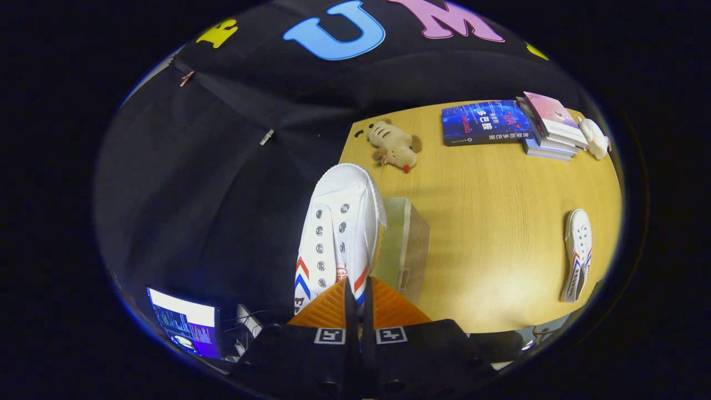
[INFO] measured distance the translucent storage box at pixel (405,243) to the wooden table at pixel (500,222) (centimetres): 24.5
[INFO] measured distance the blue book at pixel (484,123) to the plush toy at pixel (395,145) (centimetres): 28.0
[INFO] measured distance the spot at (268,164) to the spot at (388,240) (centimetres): 84.7
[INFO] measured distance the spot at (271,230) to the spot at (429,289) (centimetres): 77.4
